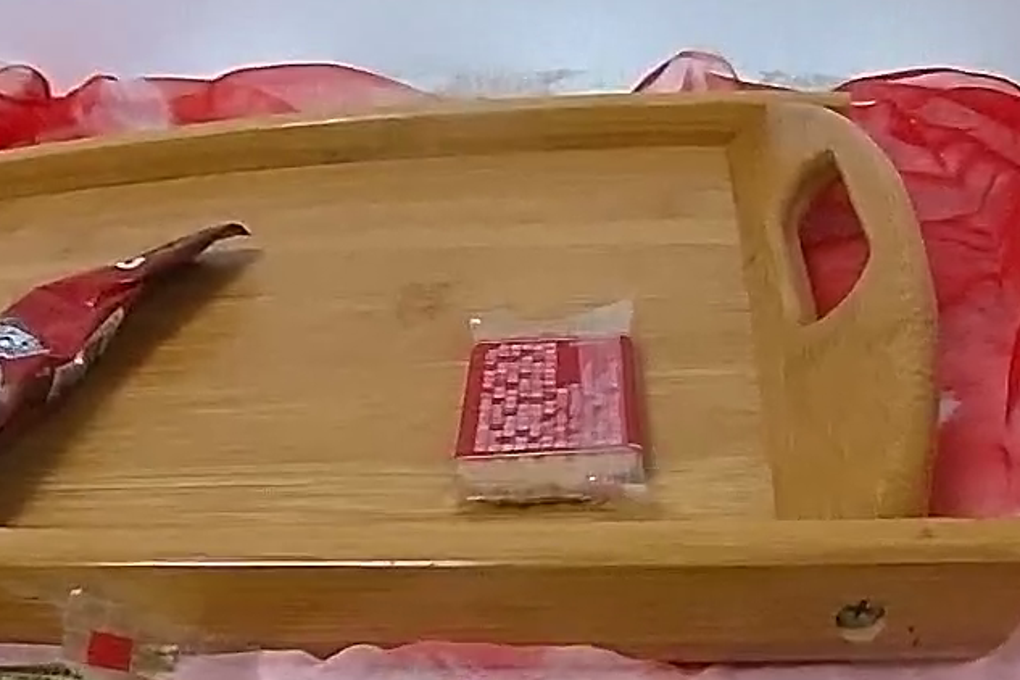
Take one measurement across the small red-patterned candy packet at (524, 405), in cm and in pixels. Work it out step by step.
Real span ≈ 3.8 cm
Edge pixels: (461, 408), (641, 401)
Apparent span = √((641 − 461)² + (408 − 401)²) = 180 px
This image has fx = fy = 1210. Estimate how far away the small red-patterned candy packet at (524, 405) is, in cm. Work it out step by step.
Distance = focal length × real span ÷ apparent span = 1210 × 3.8 ÷ 180 = 25.5 cm
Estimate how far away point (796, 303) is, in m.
0.28
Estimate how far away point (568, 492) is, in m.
0.23
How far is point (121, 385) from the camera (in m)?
0.29
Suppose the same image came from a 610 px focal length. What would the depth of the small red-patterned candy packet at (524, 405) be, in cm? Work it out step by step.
Distance = focal length × real span ÷ apparent span = 610 × 3.8 ÷ 180 = 12.9 cm
